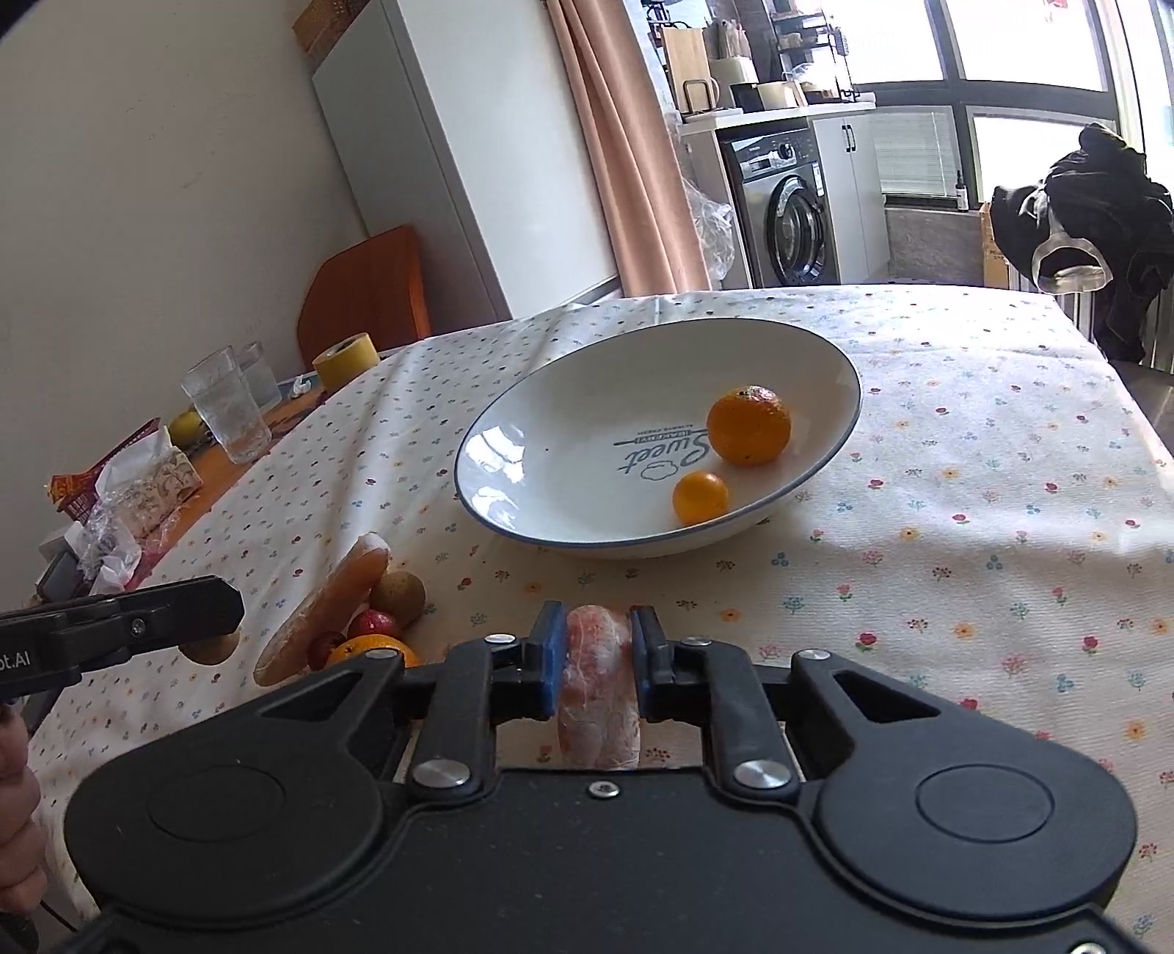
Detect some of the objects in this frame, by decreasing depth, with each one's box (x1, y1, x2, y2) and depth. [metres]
1. black washing machine: [722, 126, 838, 288], 1.550 m
2. wooden cutting board: [662, 27, 712, 113], 1.293 m
3. pink curtain: [547, 0, 710, 296], 1.202 m
4. brown wooden chair: [297, 225, 431, 369], 1.151 m
5. clear drinking glass: [236, 341, 282, 414], 0.676 m
6. yellow tape roll: [313, 332, 379, 394], 0.586 m
7. clear drinking glass: [181, 347, 271, 464], 0.486 m
8. white bowl: [455, 318, 861, 559], 0.308 m
9. orange fruit: [707, 385, 792, 466], 0.241 m
10. brown round fruit: [368, 569, 426, 628], 0.234 m
11. orange fruit: [672, 471, 729, 526], 0.222 m
12. red round fruit: [347, 608, 401, 639], 0.215 m
13. red round fruit: [307, 631, 347, 671], 0.209 m
14. brown round fruit: [178, 630, 240, 666], 0.150 m

